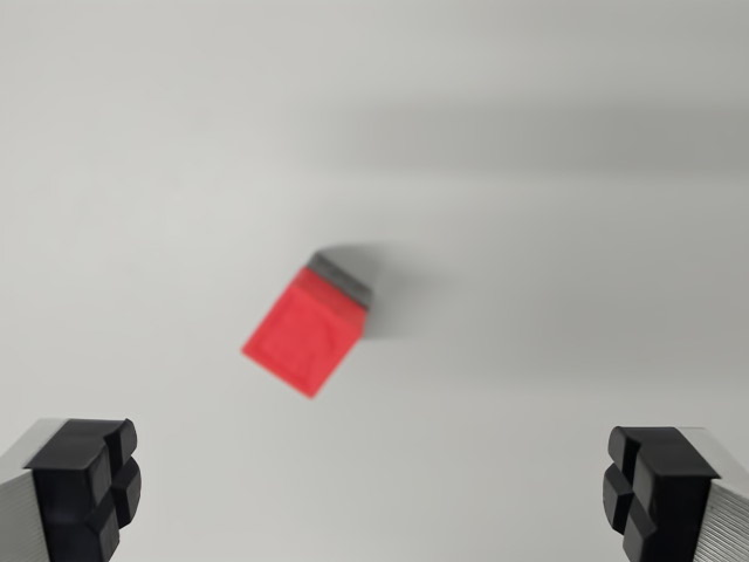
Is the red cube at (304, 334) small enough across to fit a 8 centimeters opening?
yes
Which is nearest the camera out of the red cube at (304, 334) and the grey cube at (348, 279)? Reply in plain English.
The red cube is closest.
Can you estimate how far the grey cube at (348, 279) is from the red cube at (304, 334)? Reply in plain English.
Straight line: 10 centimeters.
At what distance from the camera does the pale tabletop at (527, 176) appear? Reply in plain English.
Somewhere near 44 centimeters.
